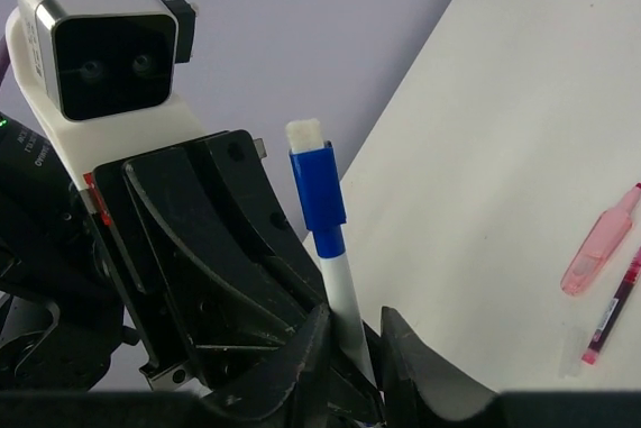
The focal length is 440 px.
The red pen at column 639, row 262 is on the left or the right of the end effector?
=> Right
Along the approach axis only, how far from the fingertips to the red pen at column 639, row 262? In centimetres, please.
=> About 15.3 cm
